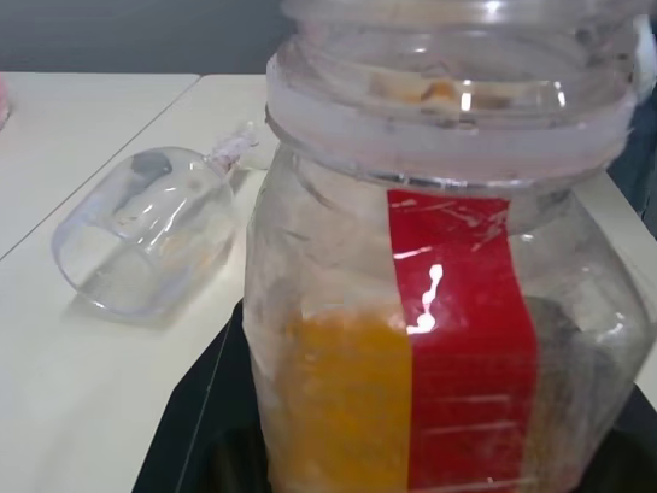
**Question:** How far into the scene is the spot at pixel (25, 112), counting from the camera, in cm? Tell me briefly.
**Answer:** Somewhere near 50.8 cm.

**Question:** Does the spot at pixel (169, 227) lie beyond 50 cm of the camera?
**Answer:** no

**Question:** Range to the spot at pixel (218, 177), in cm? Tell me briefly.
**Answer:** Maybe 27.3 cm.

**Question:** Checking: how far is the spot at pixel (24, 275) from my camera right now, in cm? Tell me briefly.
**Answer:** That's 28.8 cm.

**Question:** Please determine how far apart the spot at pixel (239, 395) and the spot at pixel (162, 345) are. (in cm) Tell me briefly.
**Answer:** Best guess: 19.0 cm.

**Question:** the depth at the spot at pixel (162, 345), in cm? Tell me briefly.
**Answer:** Around 23.8 cm.

